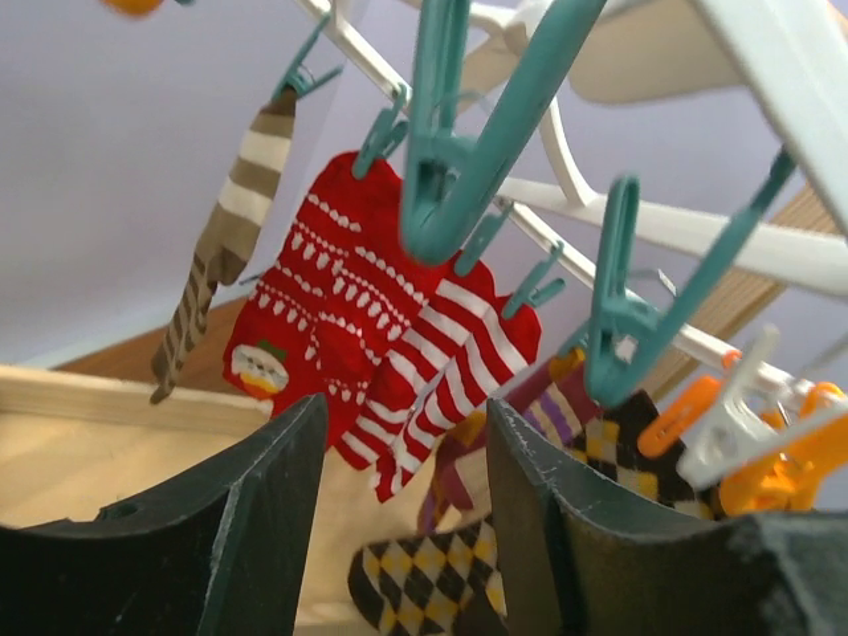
- Swinging the camera left or right: which one points it more away from the orange clip at column 782, row 482?
(A) left
(B) right
- A
- Suppose the photo is turned upside down. Does the orange clip at column 782, row 482 end up nearer the bottom than the teal clip at column 384, row 138?
(A) yes
(B) no
- B
- Does the teal clip at column 384, row 138 sit sideways between the orange clip at column 782, row 482 and the image's right edge?
(A) yes
(B) no
- B
- A scan reads the image's pixels row by row starting from the bottom. Which does it reach first, the orange clip at column 782, row 482 or the teal clip at column 384, row 138?
(A) the teal clip
(B) the orange clip
- B
